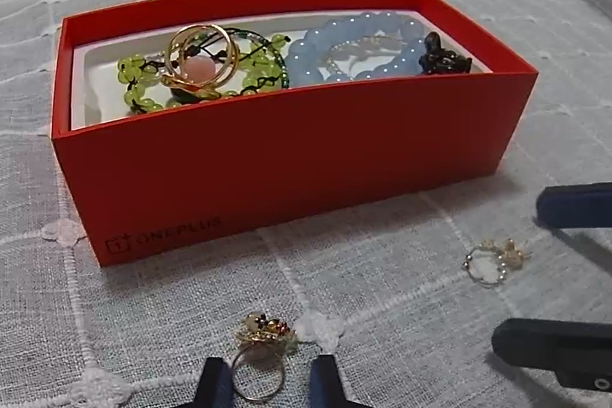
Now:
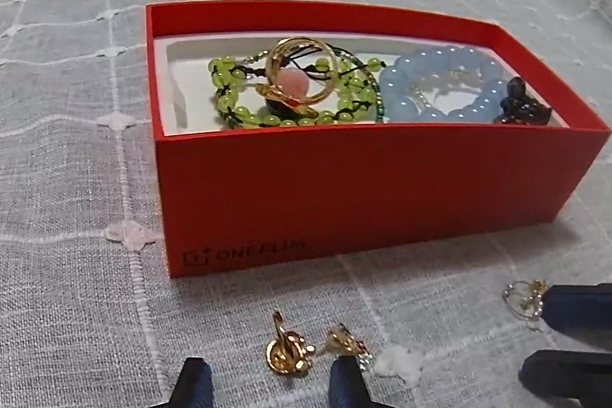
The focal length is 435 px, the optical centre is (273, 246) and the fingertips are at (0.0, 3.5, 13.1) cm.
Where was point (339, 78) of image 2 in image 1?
[247, 58]
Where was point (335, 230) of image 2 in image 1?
[252, 205]
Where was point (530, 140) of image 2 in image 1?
[447, 90]
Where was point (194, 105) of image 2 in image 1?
[108, 104]
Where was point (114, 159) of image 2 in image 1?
[51, 165]
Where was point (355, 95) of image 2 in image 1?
[263, 72]
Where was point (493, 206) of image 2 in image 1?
[419, 163]
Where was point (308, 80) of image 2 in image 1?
[215, 65]
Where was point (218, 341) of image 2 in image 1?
[143, 320]
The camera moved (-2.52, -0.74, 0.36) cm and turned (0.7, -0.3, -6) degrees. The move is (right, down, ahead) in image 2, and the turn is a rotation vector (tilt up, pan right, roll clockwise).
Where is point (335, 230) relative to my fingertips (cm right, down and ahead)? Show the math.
Same point in image 1: (252, 205)
Lens distortion: small
Corrected for the turn = (252, 205) rotated by (-0.7, 0.3, 6) degrees = (258, 209)
Parallax in x = 258 - 335 = -77 px
Pixels from centre = 258 - 273 = -15 px
Depth = (focal length * move right - pixels from centre * move ahead) / parallax = (435 * (-2.52) - (-15) * 0.36) / (-77) = (-1096.2 - (-5.4)) / (-77) = -1090.8 / (-77) = 14.2 cm
Right of the camera = (x - centre x) * depth / focal length = (335 - 273) * 14.2 / 435 = 2.0 cm
Down from the camera = (y - centre y) * depth / focal length = (230 - 246) * 14.2 / 435 = -0.5 cm
From the fingertips = (right, down, depth) - fingertips = (2.0, -0.5, 14.2) - (0.0, 3.5, 13.1) = (2.0, -4.0, 1.1) cm
If I closed now, would that point be between the fingertips? no
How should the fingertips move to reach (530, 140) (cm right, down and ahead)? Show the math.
Same point in image 1: (447, 90)
Lens distortion: too large to triangulate
Depth ~ 12.3 cm
Right of the camera ~ 8.5 cm
Down from the camera ~ -3.5 cm
From the fingertips = (right, down, depth) - fingertips = (8.5, -3.5, 12.3) - (0.0, 3.5, 13.1) = (8.5, -7.0, -0.8) cm
If I closed now, would that point be between the fingertips? no
